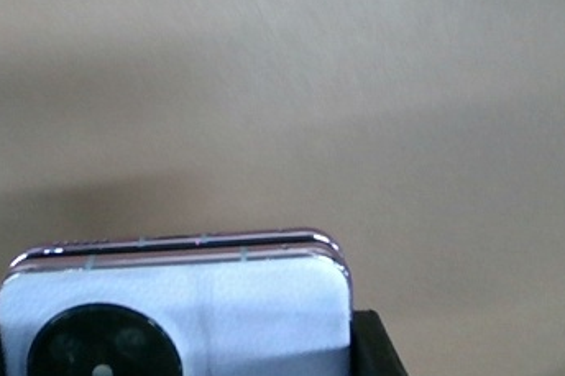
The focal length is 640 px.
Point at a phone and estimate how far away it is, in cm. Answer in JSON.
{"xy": [176, 366], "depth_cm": 12.9}
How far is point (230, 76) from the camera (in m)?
0.265
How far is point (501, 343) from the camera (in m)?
0.284
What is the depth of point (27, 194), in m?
0.262
